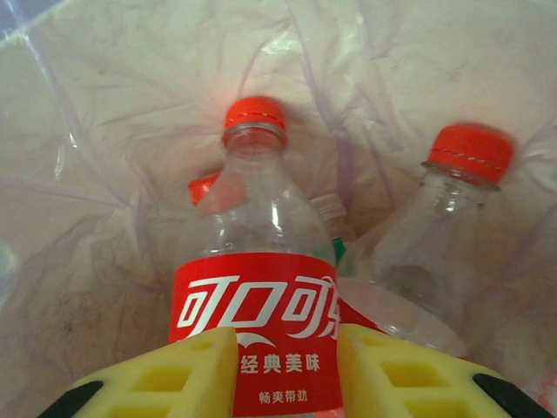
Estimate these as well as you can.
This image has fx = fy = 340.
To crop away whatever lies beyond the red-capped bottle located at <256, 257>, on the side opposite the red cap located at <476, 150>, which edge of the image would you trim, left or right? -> left
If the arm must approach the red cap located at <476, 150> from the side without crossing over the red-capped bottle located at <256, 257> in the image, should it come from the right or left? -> right
